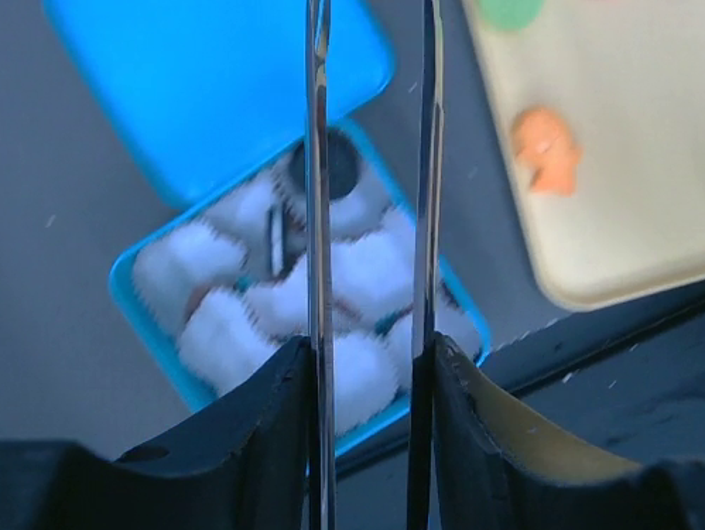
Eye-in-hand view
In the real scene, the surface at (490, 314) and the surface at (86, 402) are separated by 308 mm, point to point.
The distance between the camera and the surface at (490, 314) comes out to 396 mm.
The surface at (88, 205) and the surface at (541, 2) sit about 347 mm from each other.
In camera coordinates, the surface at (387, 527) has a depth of 409 mm.
